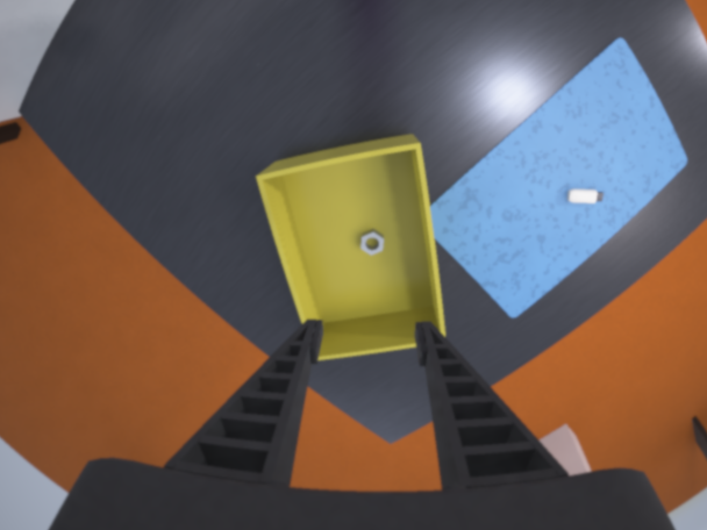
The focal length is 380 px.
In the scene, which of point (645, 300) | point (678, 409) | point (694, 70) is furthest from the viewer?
point (678, 409)

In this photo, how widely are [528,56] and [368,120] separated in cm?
19.9

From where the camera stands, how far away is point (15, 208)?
1.259 m

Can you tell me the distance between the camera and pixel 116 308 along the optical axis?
145.3 centimetres

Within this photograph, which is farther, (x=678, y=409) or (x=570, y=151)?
(x=678, y=409)

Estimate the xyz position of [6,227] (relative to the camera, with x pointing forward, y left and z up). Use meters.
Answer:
(1.303, 1.704, 0.202)

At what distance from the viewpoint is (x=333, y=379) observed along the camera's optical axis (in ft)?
1.846

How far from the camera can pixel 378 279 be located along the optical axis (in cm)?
47.9

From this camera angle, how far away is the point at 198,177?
0.433 meters

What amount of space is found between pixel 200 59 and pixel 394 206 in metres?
0.289

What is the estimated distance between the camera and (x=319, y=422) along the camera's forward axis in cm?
167.1

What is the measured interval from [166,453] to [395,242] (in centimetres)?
223.4

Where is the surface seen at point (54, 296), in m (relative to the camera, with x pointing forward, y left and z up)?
(1.457, 1.477, -0.141)

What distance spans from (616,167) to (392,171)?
292 mm

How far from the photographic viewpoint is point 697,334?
4.467ft

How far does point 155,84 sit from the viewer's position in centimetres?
38.2

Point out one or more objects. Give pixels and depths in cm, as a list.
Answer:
- bin (331, 243): 46.0 cm
- plug (584, 195): 40.2 cm
- nut (372, 248): 45.2 cm
